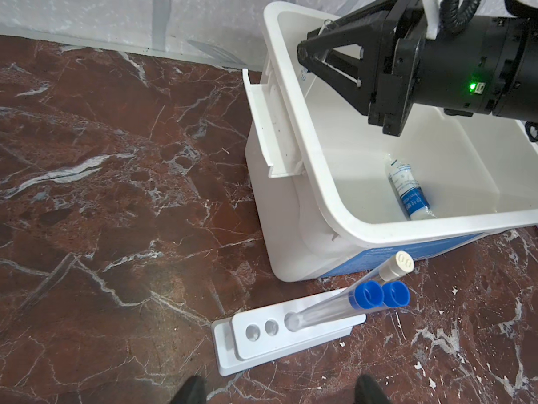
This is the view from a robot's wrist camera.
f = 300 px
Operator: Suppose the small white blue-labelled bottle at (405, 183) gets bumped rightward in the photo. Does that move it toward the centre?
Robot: no
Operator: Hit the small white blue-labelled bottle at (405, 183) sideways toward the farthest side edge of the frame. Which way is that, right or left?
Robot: left
